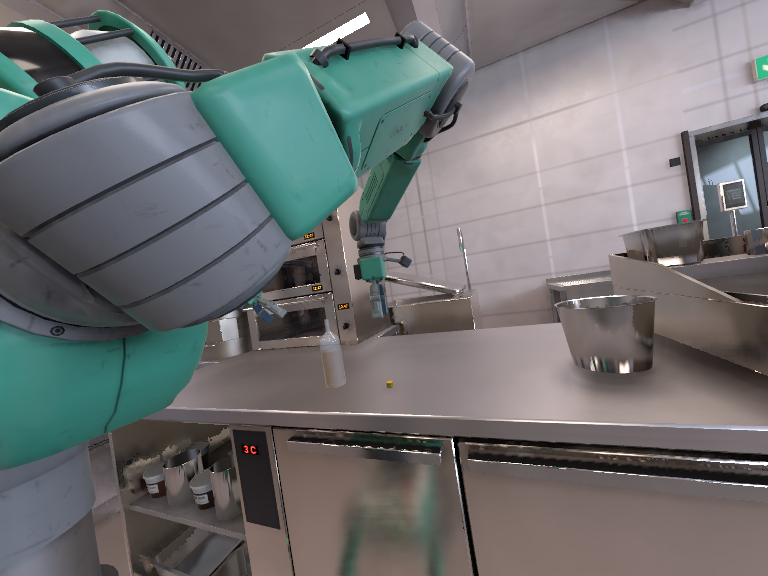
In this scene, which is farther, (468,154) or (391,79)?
(468,154)

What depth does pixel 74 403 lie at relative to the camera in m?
0.184

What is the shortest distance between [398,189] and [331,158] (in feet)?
1.247

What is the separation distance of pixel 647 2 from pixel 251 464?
4.907 metres

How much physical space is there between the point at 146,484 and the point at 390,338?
1.137 m

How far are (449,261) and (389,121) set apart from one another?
3.462 meters

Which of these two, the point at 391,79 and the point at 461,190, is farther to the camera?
the point at 461,190

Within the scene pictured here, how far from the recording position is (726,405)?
0.435 m

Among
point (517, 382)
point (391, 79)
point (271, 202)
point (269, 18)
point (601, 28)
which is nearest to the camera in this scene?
point (271, 202)

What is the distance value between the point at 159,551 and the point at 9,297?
1.613 meters

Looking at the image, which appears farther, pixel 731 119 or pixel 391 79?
pixel 731 119

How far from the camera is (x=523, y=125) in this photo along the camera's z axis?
3.196 metres

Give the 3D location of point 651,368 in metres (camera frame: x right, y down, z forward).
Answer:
(0.593, 0.178, 0.607)

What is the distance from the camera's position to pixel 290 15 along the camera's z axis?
7.806 feet

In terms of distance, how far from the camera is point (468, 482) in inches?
20.94

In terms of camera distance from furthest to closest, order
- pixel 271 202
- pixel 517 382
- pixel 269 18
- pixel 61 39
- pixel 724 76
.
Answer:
pixel 724 76 → pixel 269 18 → pixel 517 382 → pixel 61 39 → pixel 271 202

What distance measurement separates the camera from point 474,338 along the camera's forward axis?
113.6 cm

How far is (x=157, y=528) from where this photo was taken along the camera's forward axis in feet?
3.680

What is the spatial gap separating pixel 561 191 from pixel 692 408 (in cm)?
331.7

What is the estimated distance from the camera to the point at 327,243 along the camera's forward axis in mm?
1421

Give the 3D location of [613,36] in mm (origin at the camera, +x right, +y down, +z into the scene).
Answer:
(2389, -2618, 2853)

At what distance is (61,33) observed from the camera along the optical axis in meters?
0.288

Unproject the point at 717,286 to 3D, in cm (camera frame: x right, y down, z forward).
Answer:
(72.2, -0.3, 59.3)
